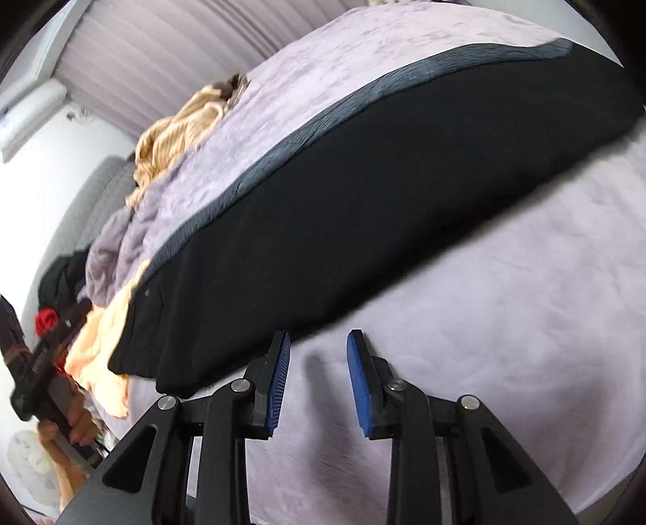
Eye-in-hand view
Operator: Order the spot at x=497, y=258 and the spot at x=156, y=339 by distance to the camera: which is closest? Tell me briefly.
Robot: Going with the spot at x=497, y=258.
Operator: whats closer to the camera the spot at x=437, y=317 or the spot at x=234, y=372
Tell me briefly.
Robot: the spot at x=437, y=317
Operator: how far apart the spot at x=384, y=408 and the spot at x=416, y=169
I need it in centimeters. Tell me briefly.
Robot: Roughly 12.7 centimeters.
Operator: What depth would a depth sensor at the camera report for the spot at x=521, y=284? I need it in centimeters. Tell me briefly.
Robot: Around 8.3 centimeters.
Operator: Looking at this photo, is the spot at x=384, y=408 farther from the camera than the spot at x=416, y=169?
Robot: no
